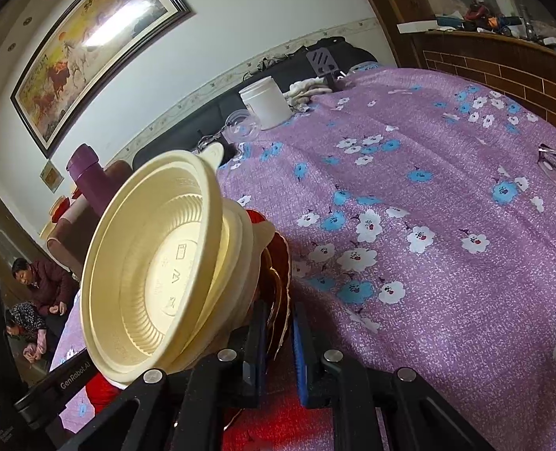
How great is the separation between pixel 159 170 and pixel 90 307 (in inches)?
4.60

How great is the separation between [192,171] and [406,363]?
0.15 m

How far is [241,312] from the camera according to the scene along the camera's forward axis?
101 millimetres

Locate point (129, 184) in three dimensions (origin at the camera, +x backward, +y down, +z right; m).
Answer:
(-0.157, -0.033, -0.113)

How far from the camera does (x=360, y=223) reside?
180 mm

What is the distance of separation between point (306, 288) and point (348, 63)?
1.56m

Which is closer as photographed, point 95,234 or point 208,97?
point 95,234

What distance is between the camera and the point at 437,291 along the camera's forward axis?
0.11m

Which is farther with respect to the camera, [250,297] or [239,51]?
[239,51]

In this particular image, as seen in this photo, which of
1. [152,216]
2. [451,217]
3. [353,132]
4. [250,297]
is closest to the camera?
[250,297]

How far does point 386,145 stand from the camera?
25.2 cm

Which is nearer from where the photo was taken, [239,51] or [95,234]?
[95,234]

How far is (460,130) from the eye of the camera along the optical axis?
20.0cm

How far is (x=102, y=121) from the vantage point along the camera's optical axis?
4.853ft

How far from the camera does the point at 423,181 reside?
18.4 cm

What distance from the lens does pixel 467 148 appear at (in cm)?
17.6

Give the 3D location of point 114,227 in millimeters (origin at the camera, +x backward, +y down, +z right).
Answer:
(-164, -1, -133)

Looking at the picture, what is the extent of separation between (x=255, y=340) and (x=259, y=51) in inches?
71.18

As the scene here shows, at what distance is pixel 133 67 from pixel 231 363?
6.731 feet

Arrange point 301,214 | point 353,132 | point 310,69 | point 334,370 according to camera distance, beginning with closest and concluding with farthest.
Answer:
point 334,370 < point 301,214 < point 353,132 < point 310,69

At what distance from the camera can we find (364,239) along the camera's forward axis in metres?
0.17

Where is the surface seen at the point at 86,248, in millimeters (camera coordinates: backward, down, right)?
(-1126, 113, -1169)

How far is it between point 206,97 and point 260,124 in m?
1.34
